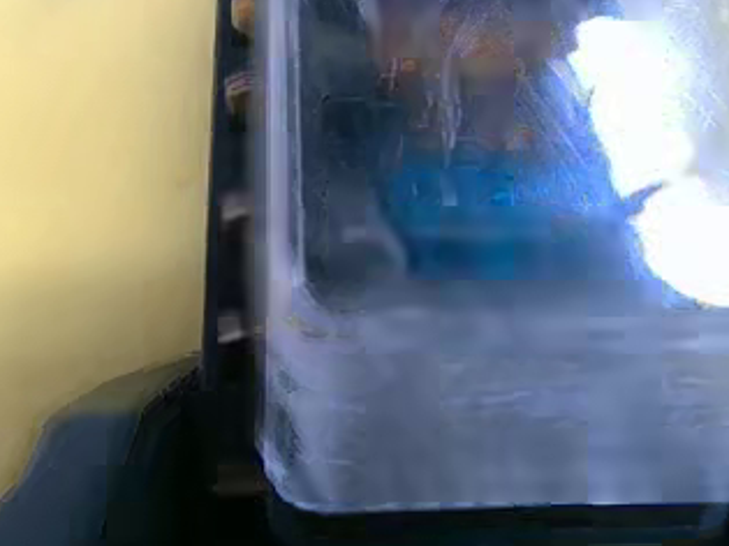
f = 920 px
Could you tell me how far apart the surface at <350, 352> and the surface at <440, 401> really are? Approximately 0.3 inches.
From where this photo was taken, how far away is the surface at <350, 352>? The depth is 2.3 inches.
Work out which of the surface at <197, 369> and the surface at <679, 274> is closer to the camera. The surface at <679, 274>, it seems.
How far back from the lens is the surface at <575, 482>? Roughly 2.7 inches from the viewpoint.
Please report the distance between the lens and the surface at <440, 401>. Approximately 2.5 inches.
How long would a straight line from the surface at <197, 369> to the surface at <695, 445> be? They're about 1.7 inches apart.
Work out how far the surface at <420, 535> is from the surface at <575, 482>. 0.5 inches
The surface at <695, 445>: more than 6 inches from the lens or not? Nope.
